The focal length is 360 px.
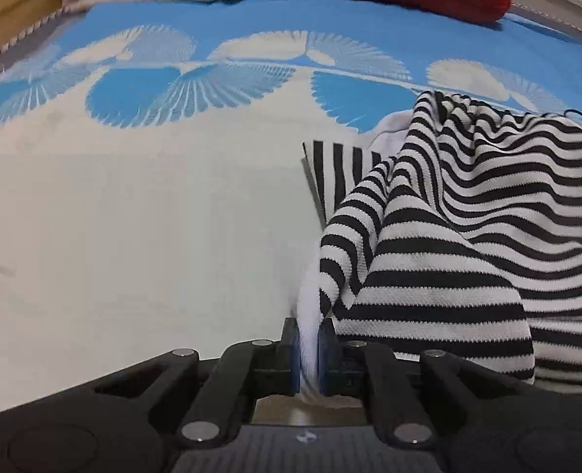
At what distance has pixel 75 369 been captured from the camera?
0.19 m

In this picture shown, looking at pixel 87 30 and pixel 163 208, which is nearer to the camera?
pixel 163 208

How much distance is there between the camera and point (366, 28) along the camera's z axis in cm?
57.7

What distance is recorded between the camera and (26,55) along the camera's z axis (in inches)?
22.22

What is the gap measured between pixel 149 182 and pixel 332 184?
16.0cm

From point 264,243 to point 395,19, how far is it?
633mm

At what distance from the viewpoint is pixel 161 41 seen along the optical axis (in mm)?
528

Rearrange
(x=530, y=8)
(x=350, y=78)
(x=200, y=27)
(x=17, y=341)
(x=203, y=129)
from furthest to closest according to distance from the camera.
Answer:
(x=530, y=8) → (x=200, y=27) → (x=350, y=78) → (x=203, y=129) → (x=17, y=341)

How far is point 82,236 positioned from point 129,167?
0.09 m

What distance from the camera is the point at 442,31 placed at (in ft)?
2.02

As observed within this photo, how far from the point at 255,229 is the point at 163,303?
0.285ft

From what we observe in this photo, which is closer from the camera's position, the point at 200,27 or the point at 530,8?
the point at 200,27

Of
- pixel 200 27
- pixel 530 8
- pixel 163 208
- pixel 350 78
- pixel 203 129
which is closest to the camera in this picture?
pixel 163 208

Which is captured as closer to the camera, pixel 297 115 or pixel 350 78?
pixel 297 115

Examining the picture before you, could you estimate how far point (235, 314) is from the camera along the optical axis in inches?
8.85

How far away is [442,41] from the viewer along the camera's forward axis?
1.873 feet

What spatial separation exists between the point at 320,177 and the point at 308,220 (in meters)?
0.04

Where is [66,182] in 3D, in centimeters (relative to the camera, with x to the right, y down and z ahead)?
(-22.1, -5.3, 30.4)

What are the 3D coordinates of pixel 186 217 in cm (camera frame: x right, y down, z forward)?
(-8.2, -1.5, 27.6)

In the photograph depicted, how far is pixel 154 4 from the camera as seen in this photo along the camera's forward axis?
679 mm

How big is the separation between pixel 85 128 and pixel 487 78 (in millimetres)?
582

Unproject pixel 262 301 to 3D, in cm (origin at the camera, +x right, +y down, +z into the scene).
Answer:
(-1.9, 4.2, 23.2)

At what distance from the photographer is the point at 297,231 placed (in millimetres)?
269
